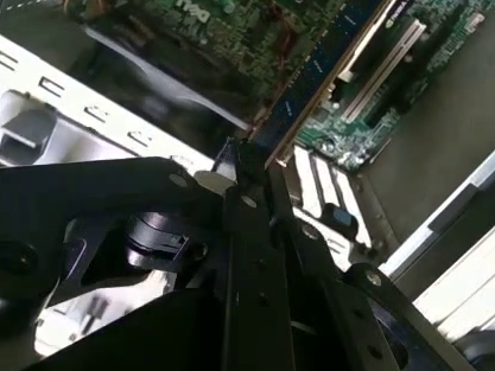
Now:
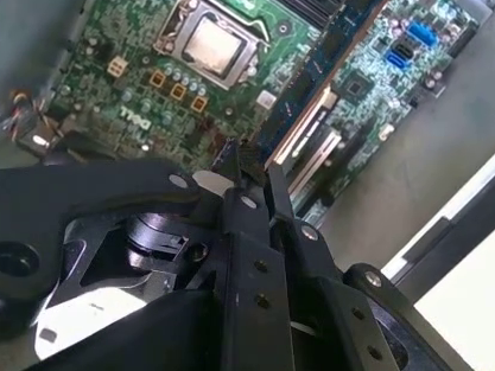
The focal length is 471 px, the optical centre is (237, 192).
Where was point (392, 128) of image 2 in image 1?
[482, 18]
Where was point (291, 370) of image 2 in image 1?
on the gripper
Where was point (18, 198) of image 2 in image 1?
on the gripper
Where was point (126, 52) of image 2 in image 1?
out of view
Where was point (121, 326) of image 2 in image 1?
on the gripper
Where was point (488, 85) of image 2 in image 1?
out of view
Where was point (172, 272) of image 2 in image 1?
on the gripper
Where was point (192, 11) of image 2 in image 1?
out of view
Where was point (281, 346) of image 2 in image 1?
on the gripper
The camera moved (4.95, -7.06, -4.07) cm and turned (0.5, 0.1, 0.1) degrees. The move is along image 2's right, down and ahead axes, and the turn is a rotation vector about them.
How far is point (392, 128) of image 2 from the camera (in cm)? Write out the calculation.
In image 1: (482, 18)
Lens distortion: small
Without the rotation = (482, 18) rotated by (-0.5, -0.1, -0.1) degrees = (480, 22)
Shift in y = 22 - 128 = -106 px
Pixels from centre = 22 - 192 = -170 px
Depth = (focal length * move down - pixels from centre * move ahead) / shift = (471 * (-7.06) - (-170) * (-4.07)) / (-106) = (-3325.26 - 691.9) / (-106) = -4017.16 / (-106) = 37.9 cm
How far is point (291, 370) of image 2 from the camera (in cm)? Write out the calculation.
In image 1: it moves with the camera, so can't triangulate
Depth ~ 7.0 cm
